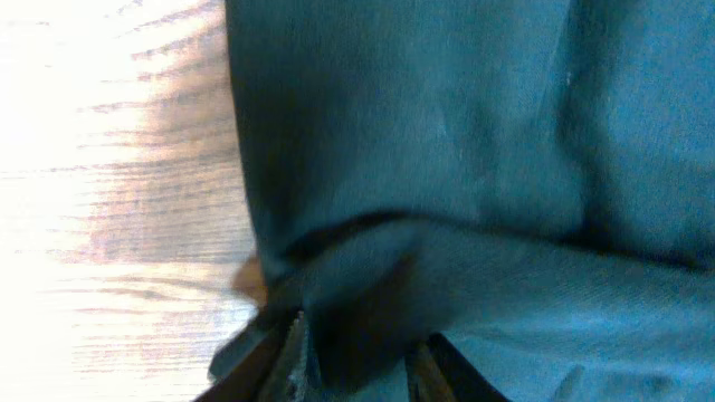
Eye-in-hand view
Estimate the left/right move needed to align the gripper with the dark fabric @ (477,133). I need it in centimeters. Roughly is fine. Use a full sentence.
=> Taken left-right from the claw, the dark fabric @ (477,133) is located 4 centimeters right.
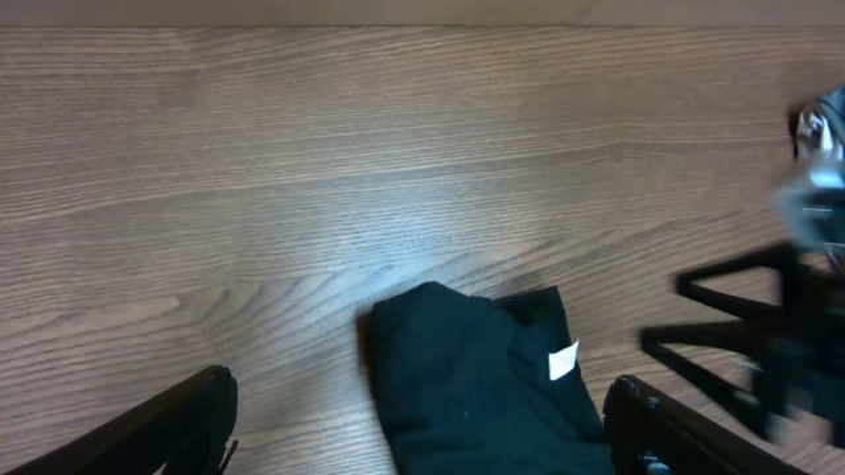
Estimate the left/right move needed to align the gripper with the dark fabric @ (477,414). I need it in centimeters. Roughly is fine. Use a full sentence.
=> Taken left-right from the claw, the dark fabric @ (477,414) is located 4 centimeters right.
